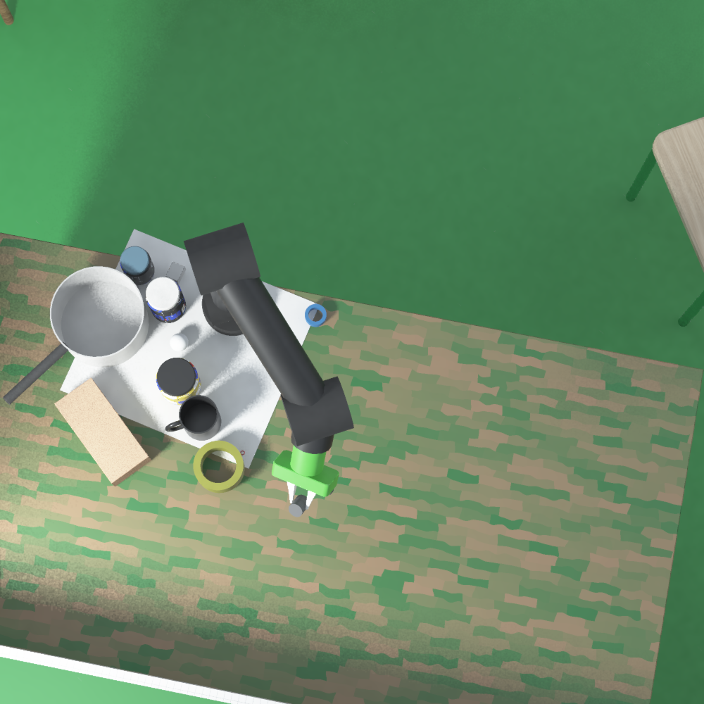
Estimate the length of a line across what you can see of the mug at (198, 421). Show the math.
True size ≈ 9.6 cm
Endpoints: (179, 408), (215, 434)
Size in the image = √((215 − 179)² + (434 − 408)²) = 44 px
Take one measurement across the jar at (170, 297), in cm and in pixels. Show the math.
True size ≈ 7.6 cm
Endpoints: (149, 307), (182, 292)
Size in the image = √((182 − 149)² + (307 − 292)²) = 36 px
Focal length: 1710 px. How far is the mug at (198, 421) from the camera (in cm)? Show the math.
Distance = focal length × true size ÷ size in the image = 1710 × 9.6 ÷ 44 = 373.1 cm
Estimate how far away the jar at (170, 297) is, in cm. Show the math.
Distance = focal length × true size ÷ size in the image = 1710 × 7.6 ÷ 36 = 361.0 cm
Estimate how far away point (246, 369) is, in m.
3.712
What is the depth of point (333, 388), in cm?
311.4
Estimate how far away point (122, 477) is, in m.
3.629
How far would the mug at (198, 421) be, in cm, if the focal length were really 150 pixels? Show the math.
Distance = focal length × true size ÷ size in the image = 150 × 9.6 ÷ 44 = 32.7 cm
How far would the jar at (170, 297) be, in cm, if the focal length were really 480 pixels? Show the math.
Distance = focal length × true size ÷ size in the image = 480 × 7.6 ÷ 36 = 101.3 cm
